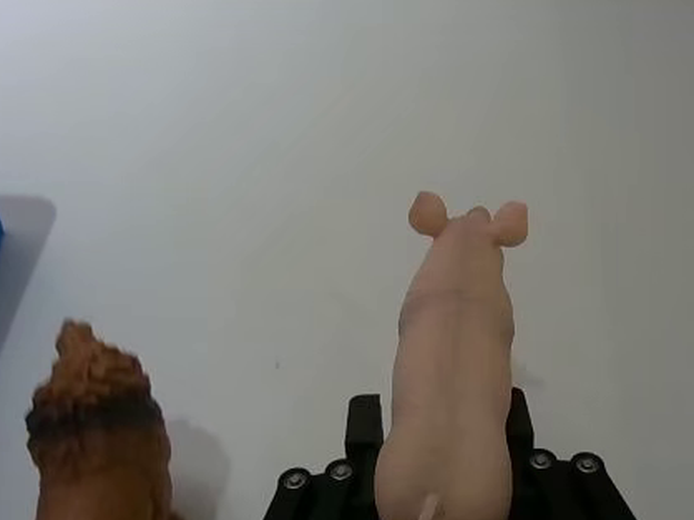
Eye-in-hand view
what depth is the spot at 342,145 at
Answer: 33 cm.
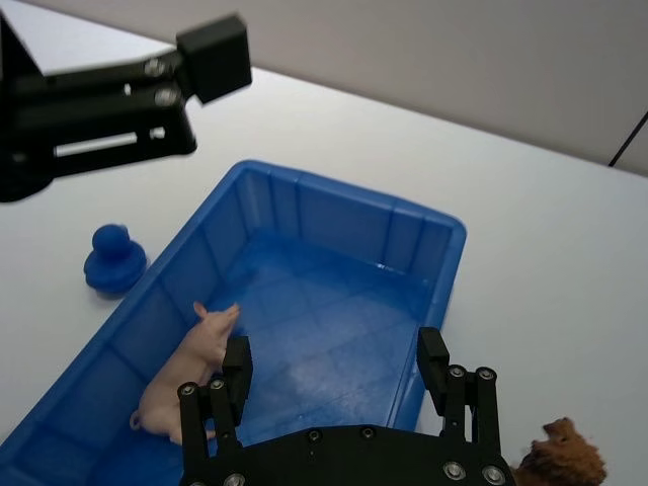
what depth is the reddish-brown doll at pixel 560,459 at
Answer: 19 cm.
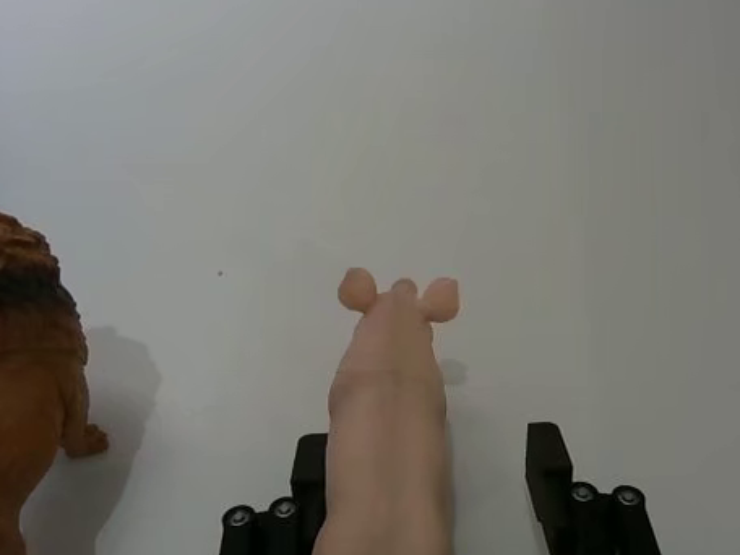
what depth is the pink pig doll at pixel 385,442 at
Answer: 15 cm.
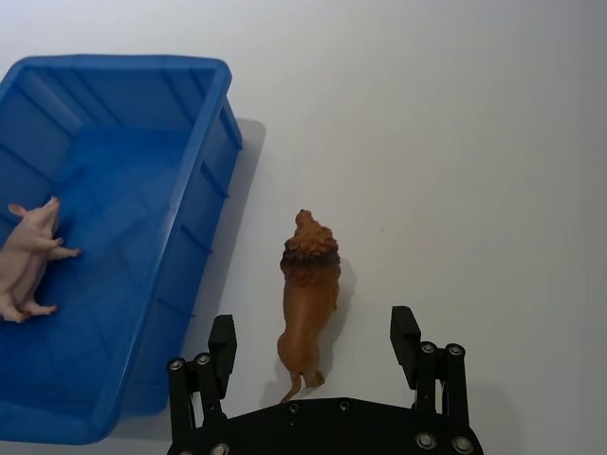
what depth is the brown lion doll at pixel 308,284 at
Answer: 20 cm.
